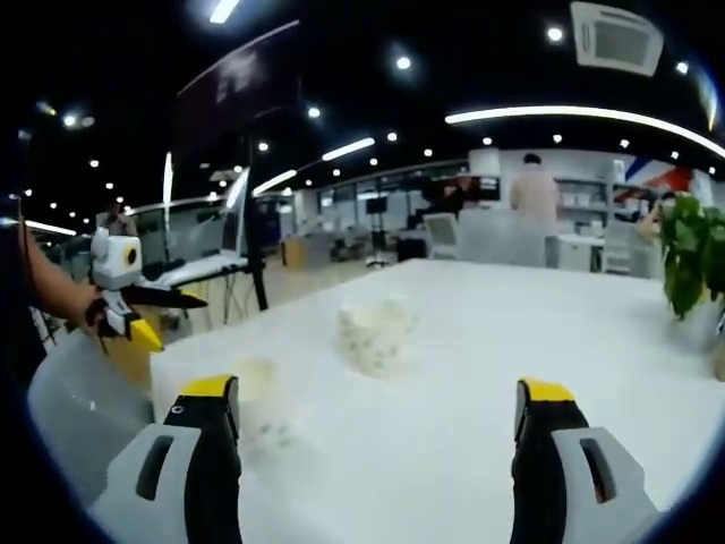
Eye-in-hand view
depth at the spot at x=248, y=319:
56.9 cm
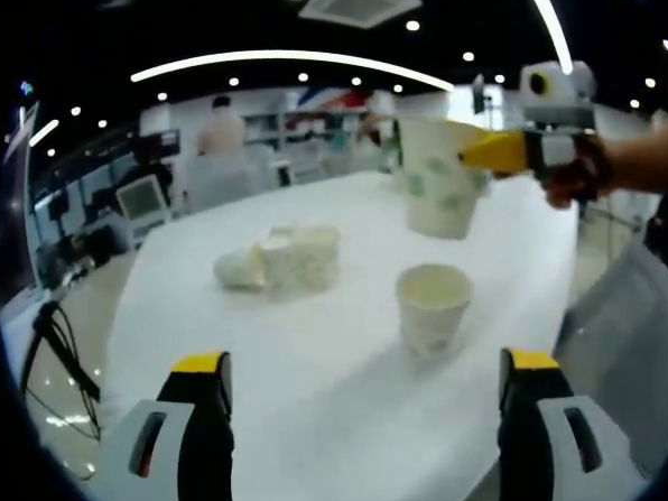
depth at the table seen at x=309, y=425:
17.3 cm
